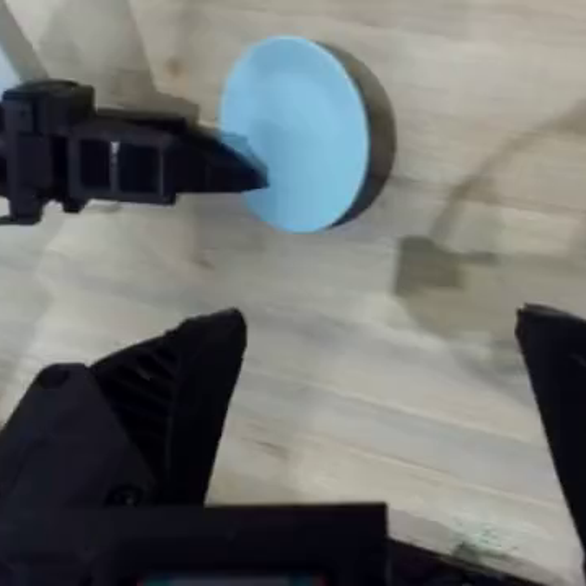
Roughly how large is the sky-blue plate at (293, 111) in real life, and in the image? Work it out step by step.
Physical span ~ 11.6 cm
Opposite edges: (265, 42), (331, 225)
Span in pixels = sqrt((331 - 265)**2 + (225 - 42)**2) = 195 px
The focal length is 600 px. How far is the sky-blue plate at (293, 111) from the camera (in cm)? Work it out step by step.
Distance from the camera = focal length * physical span / span in pixels = 600 * 11.6 / 195 = 35.7 cm
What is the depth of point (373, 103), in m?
0.362
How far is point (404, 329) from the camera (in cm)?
38.5
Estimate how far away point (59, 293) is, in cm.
44.8
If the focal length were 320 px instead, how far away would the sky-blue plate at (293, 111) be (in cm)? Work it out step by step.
Distance from the camera = focal length * physical span / span in pixels = 320 * 11.6 / 195 = 19.0 cm
